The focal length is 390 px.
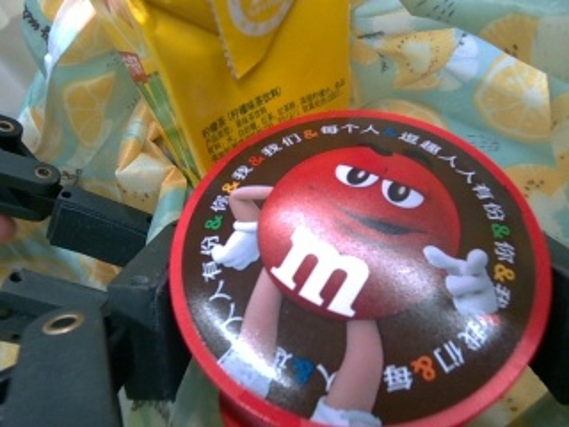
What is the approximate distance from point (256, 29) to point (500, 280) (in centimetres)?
6.1

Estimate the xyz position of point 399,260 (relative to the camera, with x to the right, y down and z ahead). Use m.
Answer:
(0.019, 0.008, 0.061)

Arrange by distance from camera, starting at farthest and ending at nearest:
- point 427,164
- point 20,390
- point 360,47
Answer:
point 360,47, point 427,164, point 20,390

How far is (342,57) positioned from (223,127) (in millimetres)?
35

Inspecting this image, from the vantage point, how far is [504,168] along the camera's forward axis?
0.509ft

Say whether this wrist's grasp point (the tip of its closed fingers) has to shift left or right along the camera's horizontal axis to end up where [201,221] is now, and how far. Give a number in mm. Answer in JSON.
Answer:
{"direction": "left", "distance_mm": 31}

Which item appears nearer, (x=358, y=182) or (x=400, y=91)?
(x=358, y=182)

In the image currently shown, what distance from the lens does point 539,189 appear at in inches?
5.77

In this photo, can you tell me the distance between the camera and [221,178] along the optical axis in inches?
2.87

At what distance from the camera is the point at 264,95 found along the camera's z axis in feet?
0.276

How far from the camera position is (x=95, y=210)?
5.21 inches

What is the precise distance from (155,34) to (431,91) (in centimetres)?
15.2

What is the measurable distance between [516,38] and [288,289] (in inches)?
4.48

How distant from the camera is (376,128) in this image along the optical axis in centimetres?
7.7

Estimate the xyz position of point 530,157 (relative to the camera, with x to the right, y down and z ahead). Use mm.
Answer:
(104, -24, 156)

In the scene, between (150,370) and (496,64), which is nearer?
(150,370)

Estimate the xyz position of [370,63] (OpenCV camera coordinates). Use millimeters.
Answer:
(38, -66, 166)

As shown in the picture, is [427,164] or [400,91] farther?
[400,91]

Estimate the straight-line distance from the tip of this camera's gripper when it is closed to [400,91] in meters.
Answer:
0.103

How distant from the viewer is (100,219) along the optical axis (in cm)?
13.2

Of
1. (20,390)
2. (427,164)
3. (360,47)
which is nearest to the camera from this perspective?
(20,390)

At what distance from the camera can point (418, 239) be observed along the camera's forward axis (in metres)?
0.063

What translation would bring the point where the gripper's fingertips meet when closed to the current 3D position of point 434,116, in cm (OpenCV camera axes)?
(5.4, -5.4, 6.4)

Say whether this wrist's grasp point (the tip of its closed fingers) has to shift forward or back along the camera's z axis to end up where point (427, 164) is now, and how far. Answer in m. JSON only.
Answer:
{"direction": "back", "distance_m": 0.040}

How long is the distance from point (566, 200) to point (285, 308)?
0.446ft

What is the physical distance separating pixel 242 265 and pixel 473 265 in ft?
0.124

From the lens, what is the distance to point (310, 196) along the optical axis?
69mm
